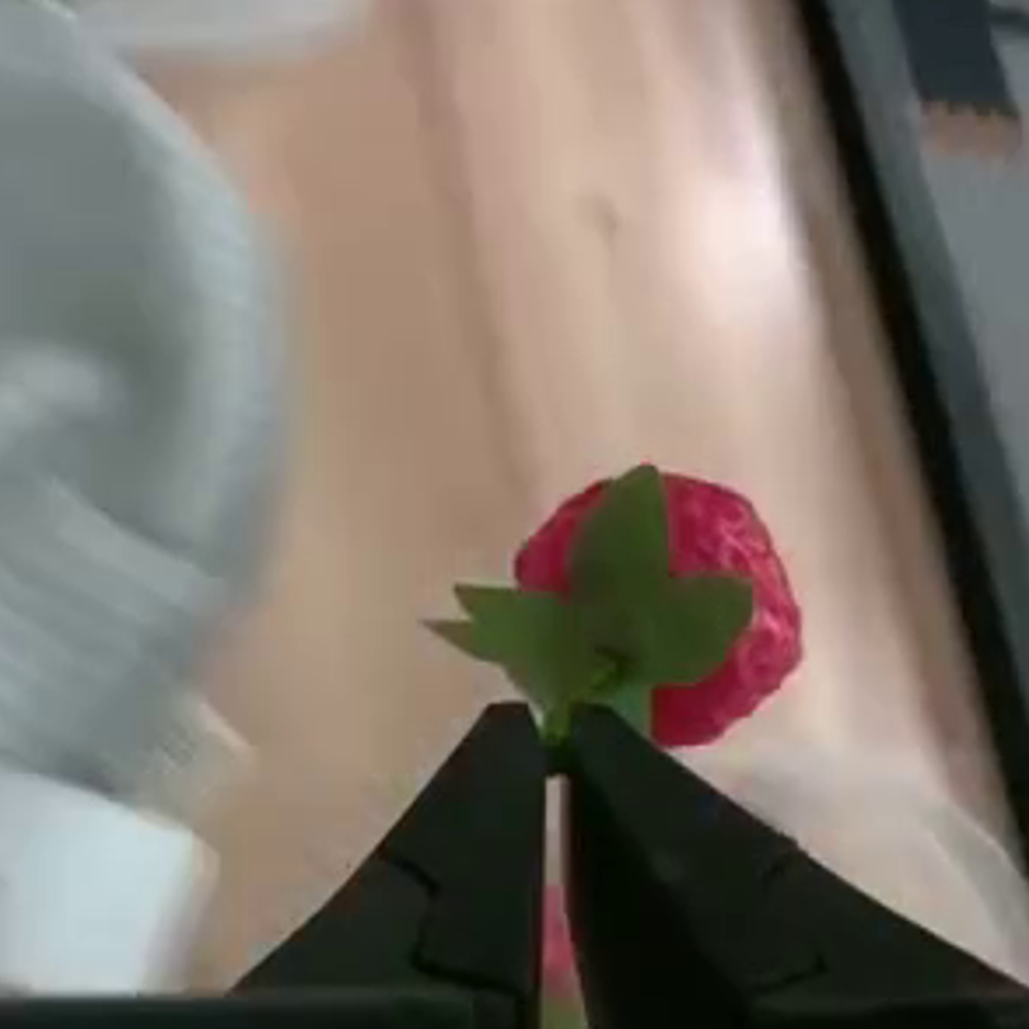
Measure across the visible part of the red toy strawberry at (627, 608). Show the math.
Actual size ≈ 3.1 cm
Endpoints: (550, 514), (726, 728)
Size in the image = √((726 − 550)² + (728 − 514)²) = 277 px
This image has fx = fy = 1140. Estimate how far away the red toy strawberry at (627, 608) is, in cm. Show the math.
Distance = focal length × actual size / size in the image = 1140 × 3.1 / 277 = 12.8 cm
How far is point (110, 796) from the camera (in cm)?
21.5
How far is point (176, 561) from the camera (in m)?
0.228
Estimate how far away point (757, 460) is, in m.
0.313
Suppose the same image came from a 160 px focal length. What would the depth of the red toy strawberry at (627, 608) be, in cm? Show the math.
Distance = focal length × actual size / size in the image = 160 × 3.1 / 277 = 1.8 cm
